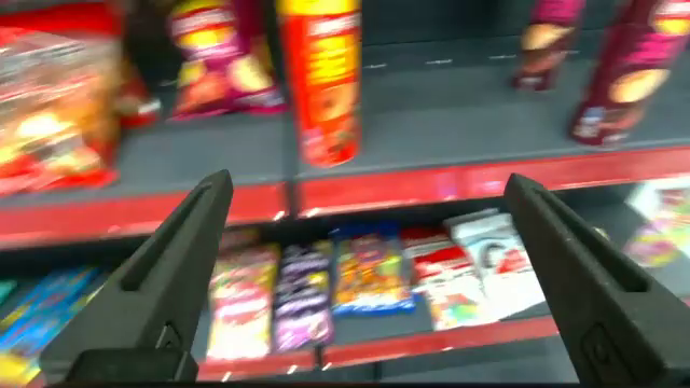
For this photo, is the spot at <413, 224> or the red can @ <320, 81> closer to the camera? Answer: red can @ <320, 81>
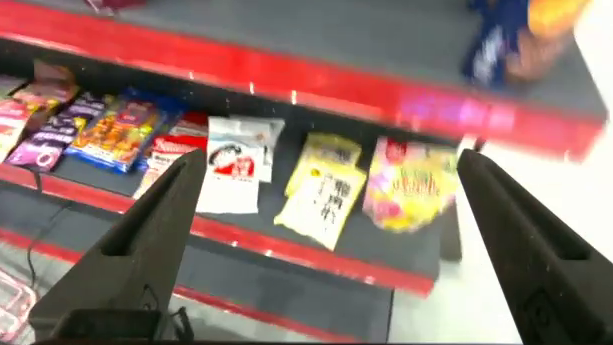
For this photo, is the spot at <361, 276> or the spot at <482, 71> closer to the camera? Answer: spot at <482, 71>
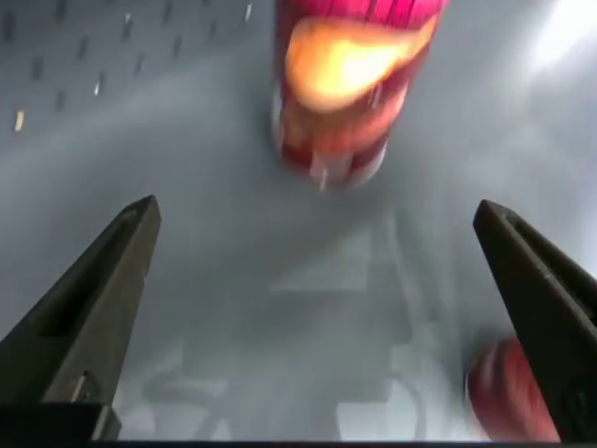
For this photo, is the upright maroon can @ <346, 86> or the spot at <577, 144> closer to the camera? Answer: upright maroon can @ <346, 86>
